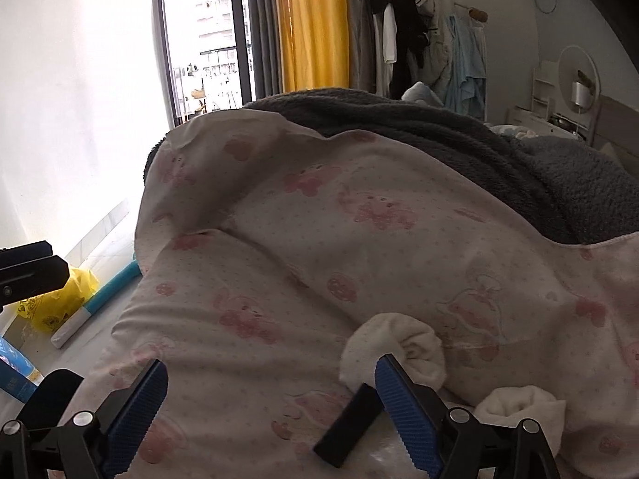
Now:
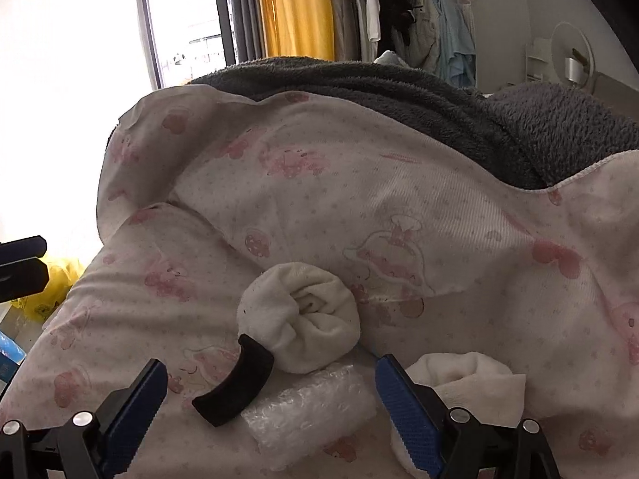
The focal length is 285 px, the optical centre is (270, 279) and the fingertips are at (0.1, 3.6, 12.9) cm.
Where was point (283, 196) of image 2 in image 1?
[375, 246]
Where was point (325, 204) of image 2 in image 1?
[420, 259]
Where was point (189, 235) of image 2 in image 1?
[252, 268]
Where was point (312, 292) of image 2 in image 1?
[416, 342]
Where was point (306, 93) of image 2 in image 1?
[373, 134]
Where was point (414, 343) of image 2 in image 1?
[486, 380]
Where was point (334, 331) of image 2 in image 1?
[434, 375]
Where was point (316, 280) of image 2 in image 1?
[418, 331]
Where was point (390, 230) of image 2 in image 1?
[477, 289]
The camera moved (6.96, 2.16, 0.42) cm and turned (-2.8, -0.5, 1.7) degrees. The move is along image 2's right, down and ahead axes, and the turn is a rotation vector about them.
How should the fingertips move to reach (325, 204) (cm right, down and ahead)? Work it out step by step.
Match in image 1: (420, 259)
Lens distortion: too large to triangulate
Depth: about 17.1 cm
Right of the camera: about 3.4 cm
Down from the camera: about -4.7 cm
From the fingertips = (right, down, depth) - fingertips = (3.4, -4.7, 17.1) - (0.1, 3.6, 12.9) = (3.3, -8.3, 4.2) cm
Would closing now pinch that exact spot? no
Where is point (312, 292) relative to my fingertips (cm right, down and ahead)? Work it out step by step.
Match in image 1: (416, 342)
Lens distortion: too large to triangulate
Depth: about 15.2 cm
Right of the camera = (x - centre x) * depth / focal length = (312 - 270) * 15.2 / 285 = 2.2 cm
Down from the camera = (y - centre y) * depth / focal length = (292 - 279) * 15.2 / 285 = 0.7 cm
From the fingertips = (right, down, depth) - fingertips = (2.2, 0.7, 15.2) - (0.1, 3.6, 12.9) = (2.1, -2.9, 2.3) cm
Would closing now pinch that exact spot? no
